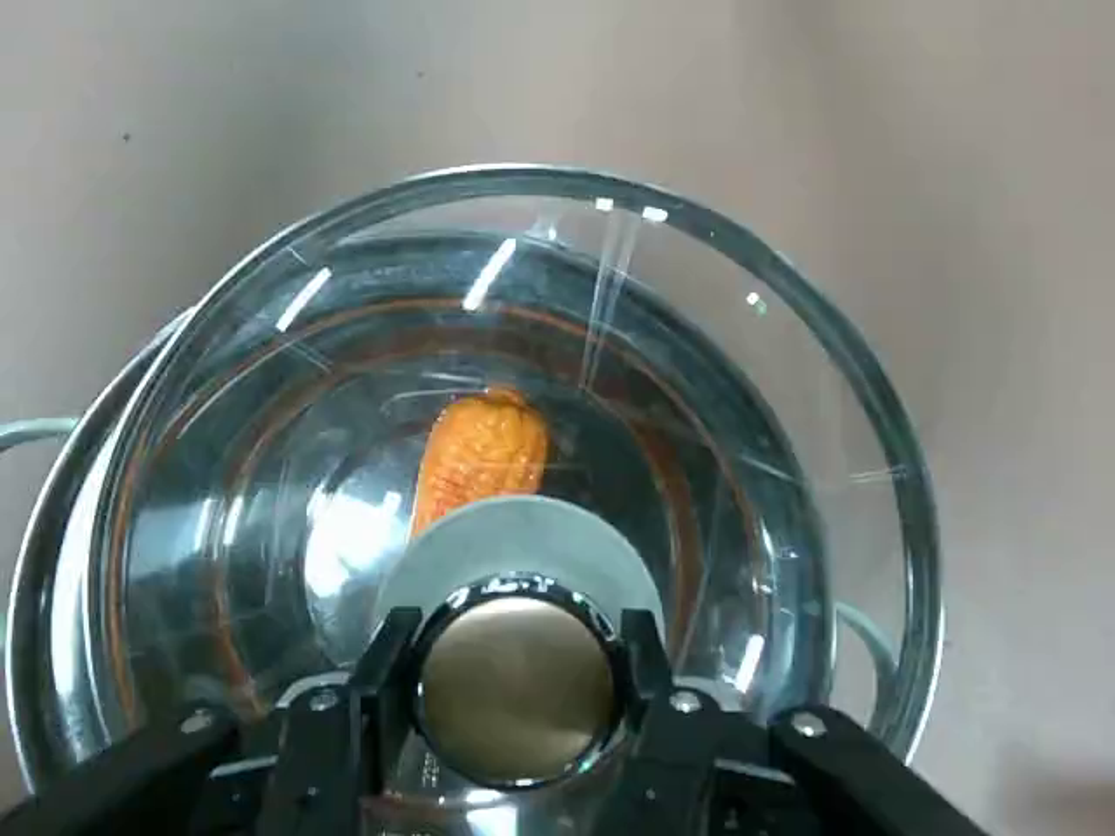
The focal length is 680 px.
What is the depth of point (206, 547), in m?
0.202
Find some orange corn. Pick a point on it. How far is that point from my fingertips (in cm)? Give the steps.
Where the fingertips would meet: pixel (524, 646), depth ~ 15.6 cm
Orange corn: pixel (485, 450), depth ~ 23.3 cm
Ahead = object depth - fingertip depth = 23.3 - 15.6 = 7.7 cm
Right of the fingertips ~ -1.8 cm
Down from the fingertips ~ -4.3 cm
Distance = sqrt(ahead**2 + right**2 + down**2) = sqrt(7.7**2 + (-1.8)**2 + (-4.3)**2) = 9.0 cm
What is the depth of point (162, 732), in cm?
9.9
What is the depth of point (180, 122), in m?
0.317
